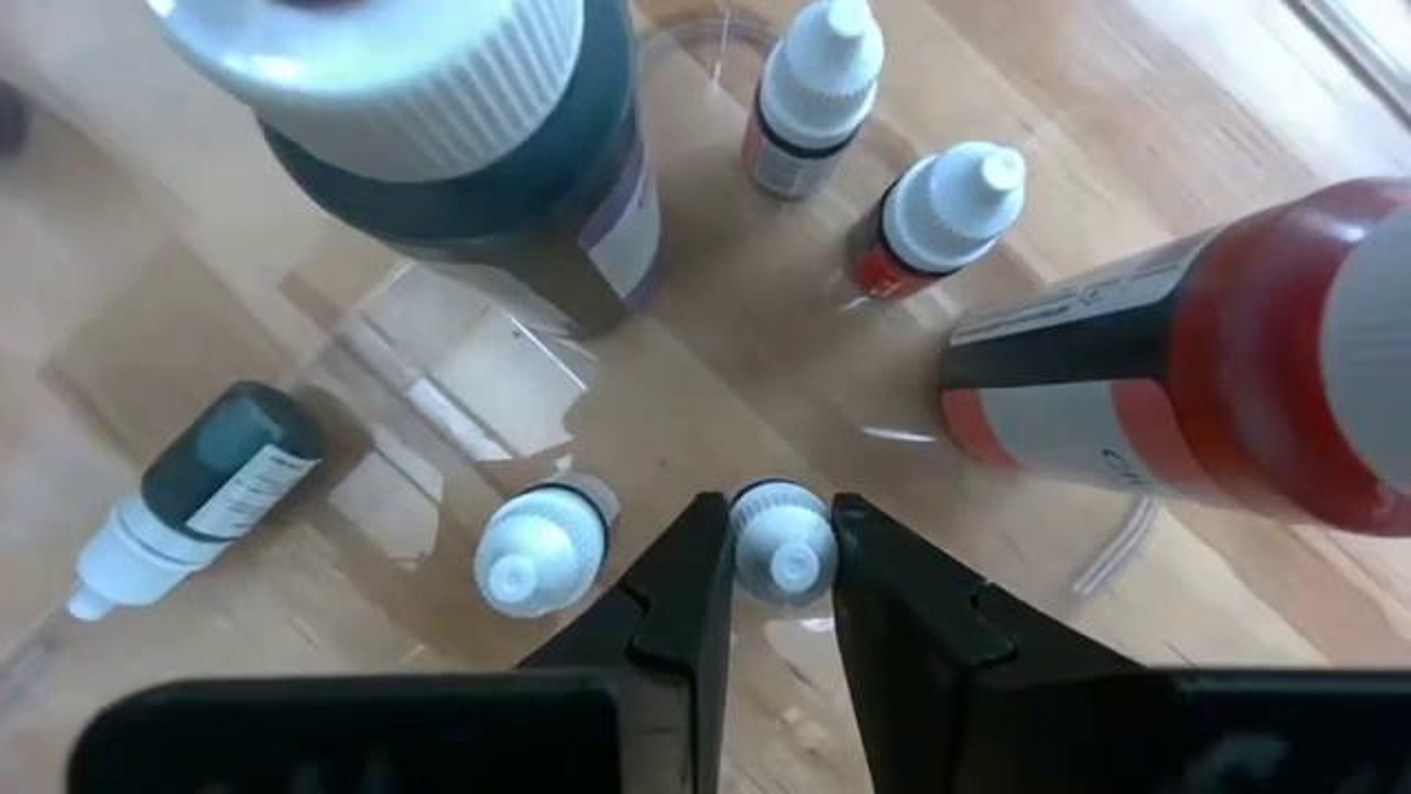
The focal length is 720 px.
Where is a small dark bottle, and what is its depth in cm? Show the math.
Pixel: (188, 490)
Edge pixels: (148, 470), (226, 548)
Apparent span = √((226 - 148)² + (548 - 470)²) = 110 px
Actual span ≈ 1.8 cm
Distance from the camera = focal length · actual span / apparent span = 720 · 1.8 / 110 = 11.8 cm
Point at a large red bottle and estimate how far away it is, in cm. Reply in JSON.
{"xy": [1235, 356], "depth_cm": 6.8}
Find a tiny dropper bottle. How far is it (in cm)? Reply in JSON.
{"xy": [783, 543], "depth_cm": 9.7}
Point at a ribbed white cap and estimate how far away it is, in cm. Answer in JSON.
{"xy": [453, 120], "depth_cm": 5.1}
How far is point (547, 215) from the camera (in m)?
0.068
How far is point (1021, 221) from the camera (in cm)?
15.1
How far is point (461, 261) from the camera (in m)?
0.074
